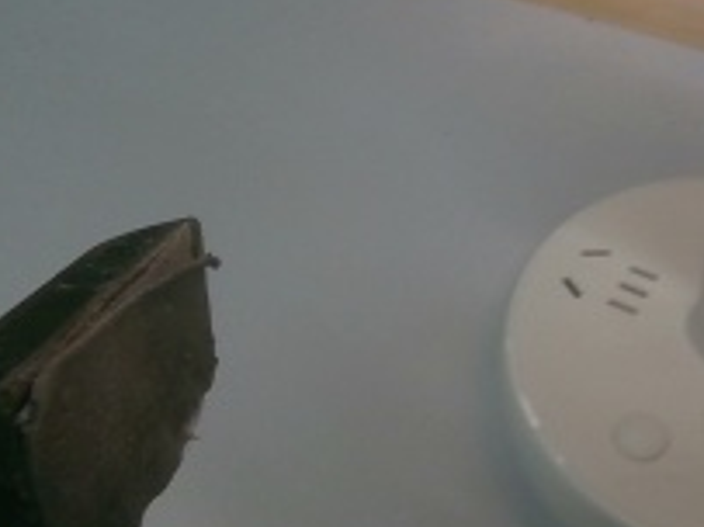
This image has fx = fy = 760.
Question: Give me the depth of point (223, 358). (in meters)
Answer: The camera sees point (223, 358) at a depth of 0.239 meters.

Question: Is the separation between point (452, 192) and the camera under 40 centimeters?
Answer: yep

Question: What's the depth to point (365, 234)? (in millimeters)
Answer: In this image, the depth of point (365, 234) is roughly 261 millimeters.

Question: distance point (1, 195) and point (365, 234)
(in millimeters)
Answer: In the real scene, point (1, 195) and point (365, 234) are separated by 149 millimeters, point to point.

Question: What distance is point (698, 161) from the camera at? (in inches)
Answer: Point (698, 161) is at a depth of 9.9 inches.

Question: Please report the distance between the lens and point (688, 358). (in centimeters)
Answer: The distance between the lens and point (688, 358) is 17.1 centimeters.

